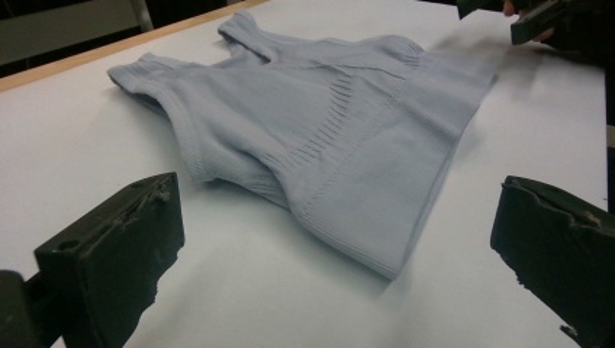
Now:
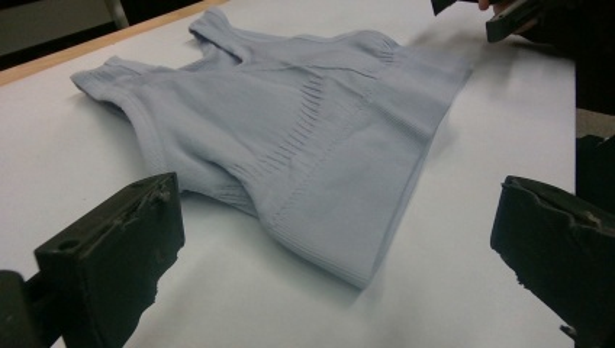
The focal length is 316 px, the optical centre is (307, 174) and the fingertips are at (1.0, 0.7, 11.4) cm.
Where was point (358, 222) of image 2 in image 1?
[387, 215]
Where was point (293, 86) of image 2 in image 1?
[323, 84]
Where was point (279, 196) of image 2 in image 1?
[310, 187]
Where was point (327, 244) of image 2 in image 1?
[357, 234]
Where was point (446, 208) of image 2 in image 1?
[473, 206]
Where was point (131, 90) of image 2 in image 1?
[166, 83]
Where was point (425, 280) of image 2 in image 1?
[454, 275]
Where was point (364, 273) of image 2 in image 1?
[394, 264]
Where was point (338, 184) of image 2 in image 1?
[367, 179]
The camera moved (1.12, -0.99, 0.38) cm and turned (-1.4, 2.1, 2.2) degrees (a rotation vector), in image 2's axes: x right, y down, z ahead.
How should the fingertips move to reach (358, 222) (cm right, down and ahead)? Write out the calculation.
In image 1: (387, 215)
Lens distortion: small
Corrected for the turn = (387, 215) rotated by (1.4, -2.1, -2.2) degrees = (376, 204)
Disparity in x = 376 − 358 = 18 px
Pixels from centre = 376 − 307 = 69 px
Depth = (focal length × move right − pixels from centre × move ahead) / disparity = (316 × 1.12 − 69 × 0.38) / 18 = (353.92 − 26.22) / 18 = 327.7 / 18 = 18.2 cm
Right of the camera = (x − centre x) × depth / focal length = (358 − 307) × 18.2 / 316 = 2.9 cm
Down from the camera = (y − centre y) × depth / focal length = (222 − 174) × 18.2 / 316 = 2.8 cm
From the fingertips = (right, down, depth) − fingertips = (2.9, 2.8, 18.2) − (1.0, 0.7, 11.4) = (1.9, 2.1, 6.8) cm
Would the fingertips close on that exact spot? no
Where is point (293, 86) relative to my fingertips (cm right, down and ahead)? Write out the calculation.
In image 1: (323, 84)
Lens distortion: small
Corrected for the turn = (323, 84) rotated by (1.4, -2.1, -2.2) degrees = (308, 75)
Disparity in x = 308 − 293 = 15 px
Pixels from centre = 308 − 307 = 1 px
Depth = (focal length × move right − pixels from centre × move ahead) / disparity = (316 × 1.12 − 1 × 0.38) / 15 = (353.92 − 0.38) / 15 = 353.54 / 15 = 23.6 cm
Right of the camera = (x − centre x) × depth / focal length = (293 − 307) × 23.6 / 316 = -1.0 cm
Down from the camera = (y − centre y) × depth / focal length = (86 − 174) × 23.6 / 316 = -6.6 cm
From the fingertips = (right, down, depth) − fingertips = (-1.0, -6.6, 23.6) − (1.0, 0.7, 11.4) = (-2.0, -7.3, 12.2) cm
Would the fingertips close on that exact spot? no
